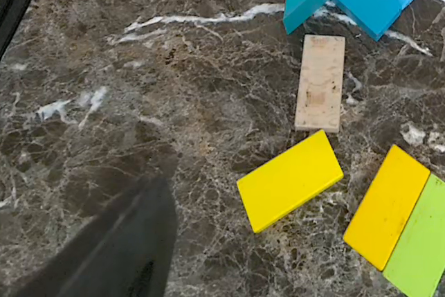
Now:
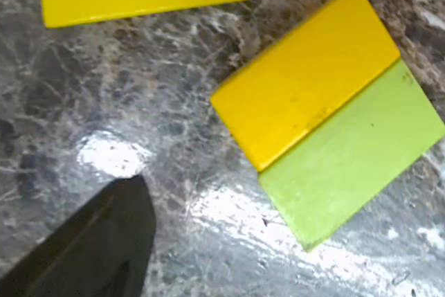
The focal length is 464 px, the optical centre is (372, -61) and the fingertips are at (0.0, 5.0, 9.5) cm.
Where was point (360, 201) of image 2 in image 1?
[440, 271]
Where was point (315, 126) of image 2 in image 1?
[401, 230]
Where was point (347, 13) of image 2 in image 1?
[394, 161]
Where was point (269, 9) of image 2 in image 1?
[355, 180]
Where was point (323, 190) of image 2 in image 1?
[419, 267]
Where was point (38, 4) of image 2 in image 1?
[243, 226]
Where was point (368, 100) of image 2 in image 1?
[423, 203]
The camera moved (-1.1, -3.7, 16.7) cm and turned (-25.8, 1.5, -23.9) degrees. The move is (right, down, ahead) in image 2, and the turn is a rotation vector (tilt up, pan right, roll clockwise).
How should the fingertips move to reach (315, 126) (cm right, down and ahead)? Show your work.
Match in image 1: (401, 230)
Lens distortion: small, but non-square pixels can throw off triangulation
Estimated depth ≈ 15.6 cm
Right of the camera ≈ -1.9 cm
Down from the camera ≈ 5.9 cm
From the fingertips = (right, down, depth) − fingertips = (-1.9, 5.9, 15.6) − (0.0, 5.0, 9.5) = (-1.9, 0.9, 6.1) cm
Is that point where the fingertips would close? no
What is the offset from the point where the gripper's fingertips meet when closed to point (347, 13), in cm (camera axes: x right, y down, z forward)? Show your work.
Match in image 1: (394, 161)
Lens distortion: small, but non-square pixels can throw off triangulation
Estimated depth ≈ 15.9 cm
Right of the camera = (x − centre x) × depth / focal length = (347 − 372) × 15.9 / 464 = -0.9 cm
Down from the camera = (y − centre y) × depth / focal length = (13 − (-61)) × 15.9 / 464 = 2.5 cm
From the fingertips = (right, down, depth) − fingertips = (-0.9, 2.5, 15.9) − (0.0, 5.0, 9.5) = (-0.9, -2.5, 6.4) cm
Is that point where the fingertips would close? no
